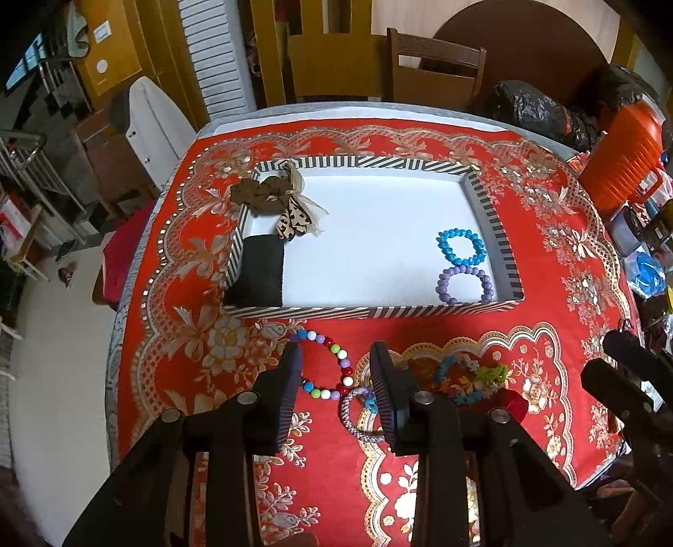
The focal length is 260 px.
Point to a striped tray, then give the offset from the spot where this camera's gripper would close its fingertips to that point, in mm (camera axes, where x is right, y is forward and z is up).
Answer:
(370, 312), offset (32, 114, 7)

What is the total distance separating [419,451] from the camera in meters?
0.064

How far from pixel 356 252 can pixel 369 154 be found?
211mm

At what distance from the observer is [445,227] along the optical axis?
32.5 centimetres

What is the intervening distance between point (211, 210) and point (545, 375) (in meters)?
0.518

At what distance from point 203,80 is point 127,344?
1067 mm

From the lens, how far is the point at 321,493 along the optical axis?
0.618ft

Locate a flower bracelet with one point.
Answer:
(470, 376)

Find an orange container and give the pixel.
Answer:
(623, 159)

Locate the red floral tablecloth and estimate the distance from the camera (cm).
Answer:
(546, 235), 32.8 cm

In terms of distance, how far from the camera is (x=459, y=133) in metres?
0.454

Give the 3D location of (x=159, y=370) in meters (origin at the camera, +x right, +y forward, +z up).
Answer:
(-0.211, 0.241, -0.104)

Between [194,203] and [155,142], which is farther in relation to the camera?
[155,142]

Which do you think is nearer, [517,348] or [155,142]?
[517,348]

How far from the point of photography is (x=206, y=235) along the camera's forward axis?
327 mm

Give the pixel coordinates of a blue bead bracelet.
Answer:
(461, 247)

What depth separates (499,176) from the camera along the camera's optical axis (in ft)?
1.280

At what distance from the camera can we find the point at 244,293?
0.235 m

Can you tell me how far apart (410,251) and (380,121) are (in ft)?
1.102

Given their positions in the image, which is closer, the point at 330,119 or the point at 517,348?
the point at 517,348

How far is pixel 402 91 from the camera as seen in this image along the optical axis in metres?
0.718

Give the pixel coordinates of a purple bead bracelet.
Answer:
[464, 284]

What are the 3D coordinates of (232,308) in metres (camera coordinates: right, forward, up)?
(-0.101, 0.237, -0.025)
